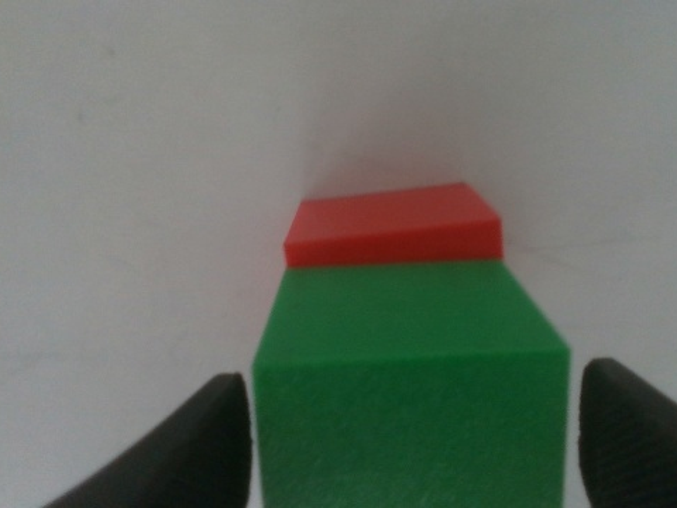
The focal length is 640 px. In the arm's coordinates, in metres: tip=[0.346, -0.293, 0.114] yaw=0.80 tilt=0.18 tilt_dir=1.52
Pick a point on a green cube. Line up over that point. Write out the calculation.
Green cube: at (412, 381)
Spot straight below the gripper: (422, 420)
Gap right in the picture ≈ -0.005 m
Gap up in the picture ≈ 0.018 m
Picture right, in the arm's axes = (cos(yaw), sin(yaw)) = (cos(0.80), sin(0.80)) = (0.697, 0.717)
Picture up, in the arm's axes = (-sin(yaw), cos(yaw)) = (-0.717, 0.697)
Move = gap right · picture right + gap up · picture up = -0.005 · (0.697, 0.717) + 0.018 · (-0.717, 0.697) = (-0.016, 0.009) m
New position = tip + move = (0.346, -0.293) + (-0.016, 0.009) = (0.330, -0.284) m
Length of the move = √((-0.016)² + 0.009²) = 0.018 m
Lined up before moving (within 0.02 m)? 0.018 < 0.02, so yes
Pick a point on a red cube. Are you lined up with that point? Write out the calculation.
Red cube: at (391, 225)
Spot straight below the gripper: (422, 420)
Gap right in the picture ≈ 0.000 m
Gap up in the picture ≈ 0.028 m
Picture right, in the arm's axes = (cos(yaw), sin(yaw)) = (cos(0.80), sin(0.80)) = (0.697, 0.717)
Picture up, in the arm's axes = (-sin(yaw), cos(yaw)) = (-0.717, 0.697)
Move = gap right · picture right + gap up · picture up = 0.000 · (0.697, 0.717) + 0.028 · (-0.717, 0.697) = (-0.020, 0.020) m
New position = tip + move = (0.346, -0.293) + (-0.020, 0.020) = (0.326, -0.273) m
Length of the move = √((-0.020)² + 0.020²) = 0.028 m
Lined up (within 0.02 m)? 0.028 ≥ 0.02, so no
